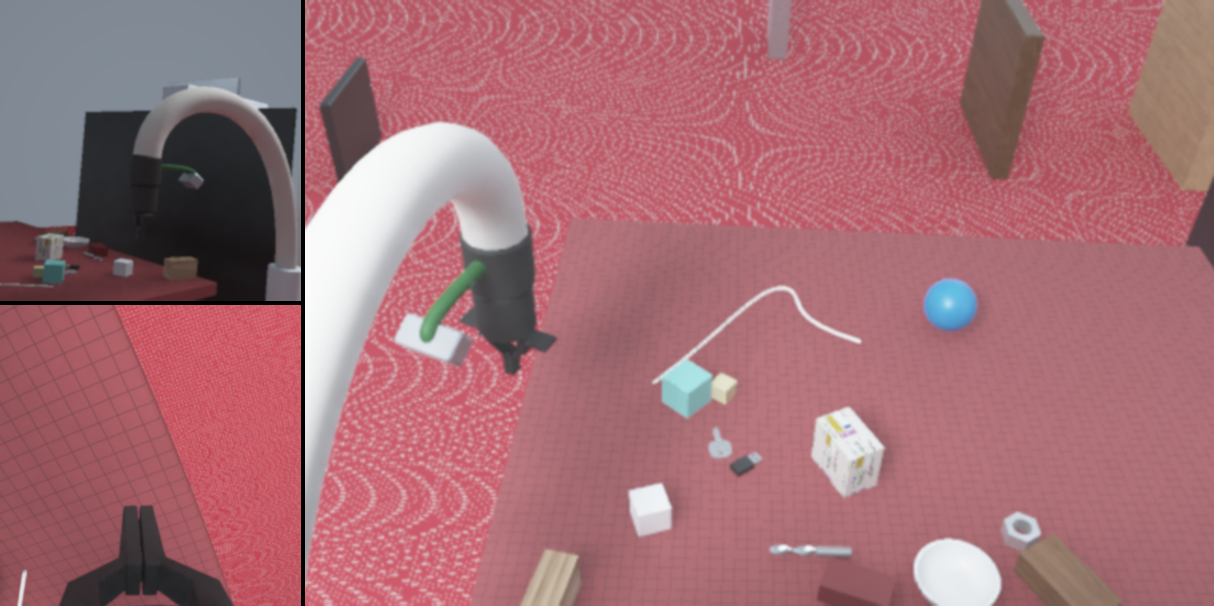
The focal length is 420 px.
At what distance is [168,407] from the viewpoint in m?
1.11

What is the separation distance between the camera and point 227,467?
48.37 inches

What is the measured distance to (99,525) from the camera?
29.7cm

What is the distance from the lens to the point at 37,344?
223mm

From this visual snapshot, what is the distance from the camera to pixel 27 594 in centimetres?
33.2

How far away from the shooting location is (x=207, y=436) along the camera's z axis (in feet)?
3.83

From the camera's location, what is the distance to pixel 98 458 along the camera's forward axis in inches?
10.51
